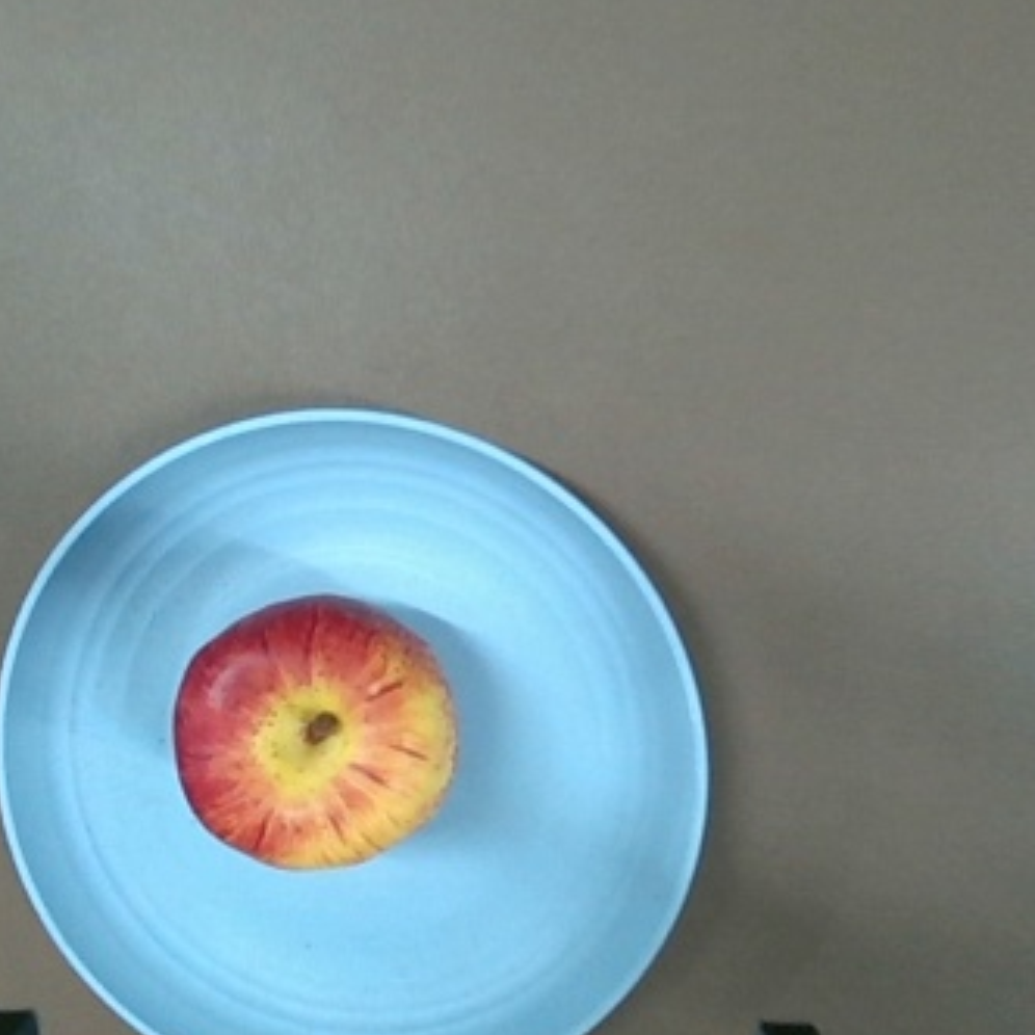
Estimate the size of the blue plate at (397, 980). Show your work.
Physical size: about 19.8 cm
Opposite edges: (96, 505), (605, 1014)
Apparent size = sqrt((605 - 96)^2 + (1014 - 505)^2) = 720 px
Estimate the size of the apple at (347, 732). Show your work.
Physical size: about 6.7 cm
Opposite edges: (176, 732), (453, 732)
Apparent size = 453 - 176 = 277 px
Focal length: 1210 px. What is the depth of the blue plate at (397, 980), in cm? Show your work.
Depth = focal length * physical size / apparent size = 1210 * 19.8 / 720 = 33.3 cm
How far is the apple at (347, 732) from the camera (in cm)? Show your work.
Depth = focal length * physical size / apparent size = 1210 * 6.7 / 277 = 29.3 cm
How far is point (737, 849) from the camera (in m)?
0.351
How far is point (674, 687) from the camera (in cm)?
31.9
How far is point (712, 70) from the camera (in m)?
0.315
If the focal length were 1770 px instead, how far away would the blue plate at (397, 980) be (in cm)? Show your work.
Depth = focal length * physical size / apparent size = 1770 * 19.8 / 720 = 48.7 cm
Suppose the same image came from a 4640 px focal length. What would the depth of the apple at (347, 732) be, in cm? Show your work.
Depth = focal length * physical size / apparent size = 4640 * 6.7 / 277 = 112.2 cm
